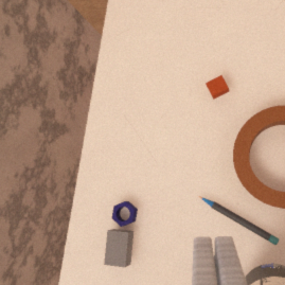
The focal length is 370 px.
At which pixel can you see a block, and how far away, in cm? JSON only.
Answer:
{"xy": [119, 248], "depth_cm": 42.3}

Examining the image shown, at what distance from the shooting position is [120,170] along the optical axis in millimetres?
457

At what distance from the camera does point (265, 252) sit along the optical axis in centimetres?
39.4

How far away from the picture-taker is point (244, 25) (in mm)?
436

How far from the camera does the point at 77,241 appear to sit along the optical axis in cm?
46.0

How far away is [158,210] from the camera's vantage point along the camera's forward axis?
43.6 cm

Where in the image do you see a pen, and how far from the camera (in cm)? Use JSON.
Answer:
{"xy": [241, 221], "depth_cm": 39.8}

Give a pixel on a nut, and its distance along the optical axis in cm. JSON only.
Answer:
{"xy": [118, 211], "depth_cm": 44.2}

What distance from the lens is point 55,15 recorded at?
92.7 centimetres

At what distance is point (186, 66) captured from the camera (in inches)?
17.77

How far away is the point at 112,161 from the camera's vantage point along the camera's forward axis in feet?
1.515
